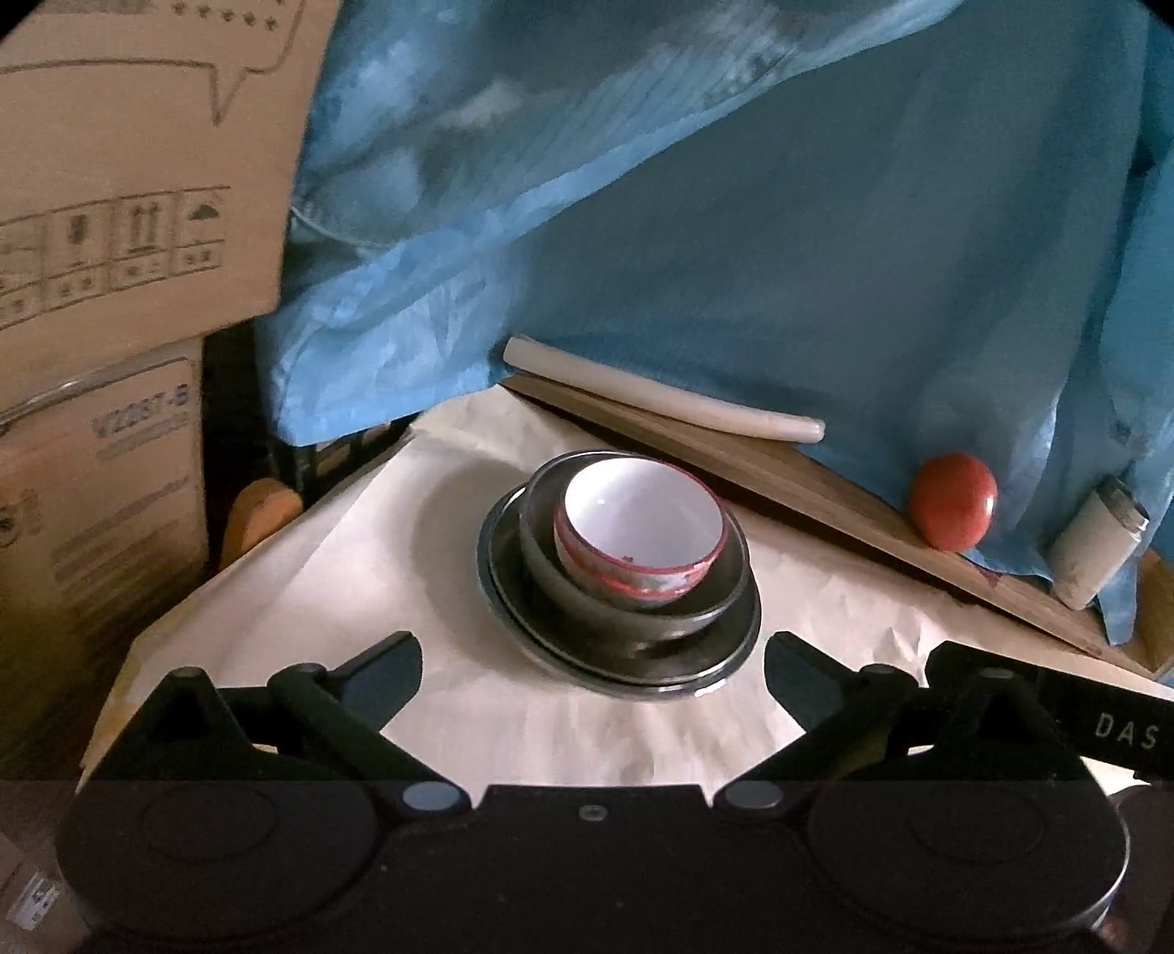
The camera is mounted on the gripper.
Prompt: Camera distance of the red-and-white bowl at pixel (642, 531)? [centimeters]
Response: The camera is 28.5 cm from the red-and-white bowl at pixel (642, 531).

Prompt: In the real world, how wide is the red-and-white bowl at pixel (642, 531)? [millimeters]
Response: About 81 mm across.

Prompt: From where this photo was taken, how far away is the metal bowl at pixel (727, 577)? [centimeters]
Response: Depth: 28.5 cm.

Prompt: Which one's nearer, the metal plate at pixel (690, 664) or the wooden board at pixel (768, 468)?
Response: I'd say the metal plate.

